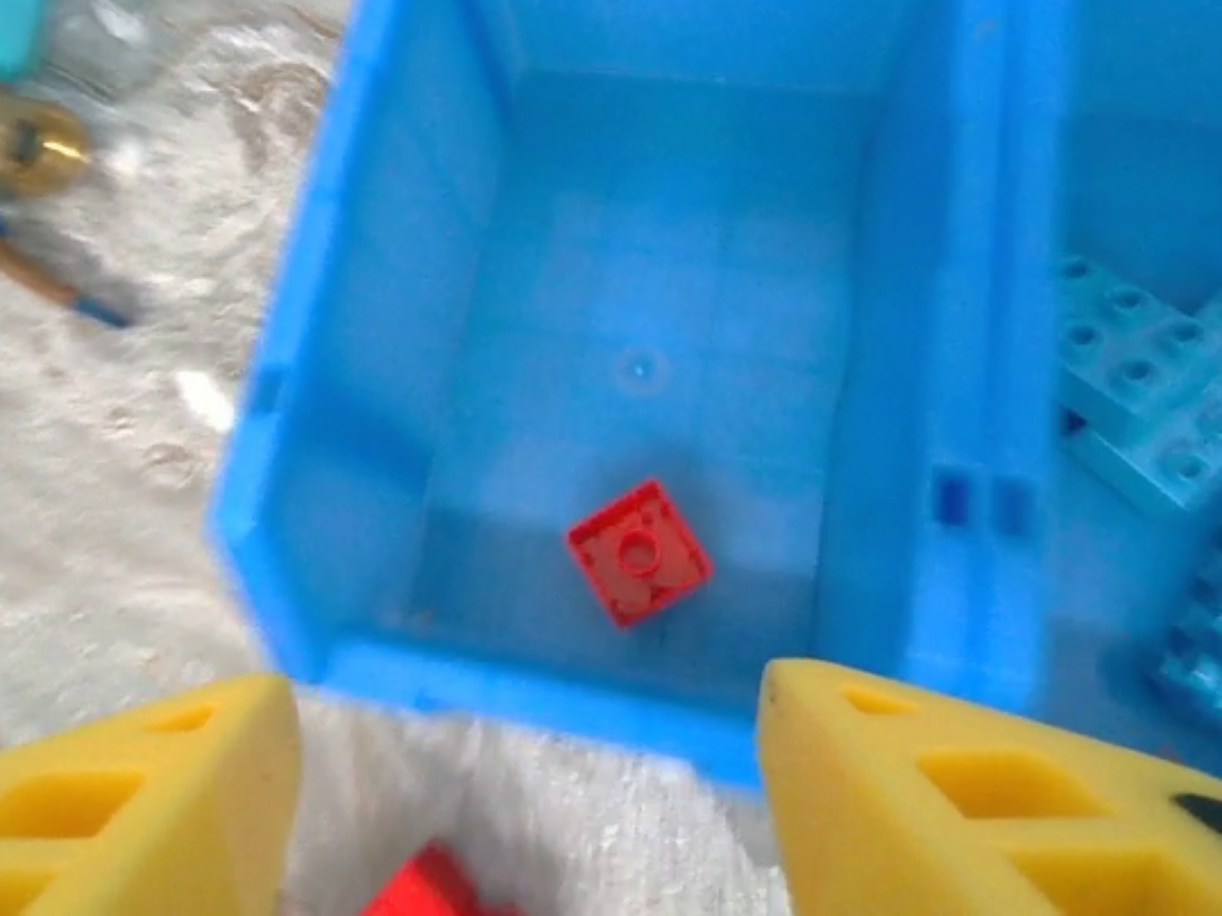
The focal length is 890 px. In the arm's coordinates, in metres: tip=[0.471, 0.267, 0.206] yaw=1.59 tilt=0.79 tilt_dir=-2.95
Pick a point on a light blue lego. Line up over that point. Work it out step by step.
Light blue lego: pixel (1136, 359)
Going straight down, the gripper lands at: (617, 690)
Error right in the image ≈ 0.139 m
Error up in the image ≈ 0.078 m
Image right, in the arm's axes = (cos(yaw), sin(yaw)) = (cos(1.59), sin(1.59)) = (-0.019, 1.000)
Image up, in the arm's axes = (-sin(yaw), cos(yaw)) = (-1.000, -0.019)
Move = error right × image right + error up × image up = 0.139 × (-0.019, 1.000) + 0.078 × (-1.000, -0.019) = (-0.081, 0.138) m
New position = tip + move = (0.471, 0.267) + (-0.081, 0.138) = (0.390, 0.405) m
Length of the move = √((-0.081)² + 0.138²) = 0.160 m
Already lined up (within 0.02 m)? 0.160 ≥ 0.02, so no
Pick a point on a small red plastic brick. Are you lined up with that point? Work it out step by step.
Small red plastic brick: pixel (638, 552)
Going straight down, the gripper lands at: (617, 690)
Error right in the image ≈ 0.006 m
Error up in the image ≈ 0.038 m
Image right, in the arm's axes = (cos(yaw), sin(yaw)) = (cos(1.59), sin(1.59)) = (-0.019, 1.000)
Image up, in the arm's axes = (-sin(yaw), cos(yaw)) = (-1.000, -0.019)
Move = error right × image right + error up × image up = 0.006 × (-0.019, 1.000) + 0.038 × (-1.000, -0.019) = (-0.038, 0.005) m
New position = tip + move = (0.471, 0.267) + (-0.038, 0.005) = (0.433, 0.272) m
Length of the move = √((-0.038)² + 0.005²) = 0.038 m
Lined up (within 0.02 m)? 0.038 ≥ 0.02, so no
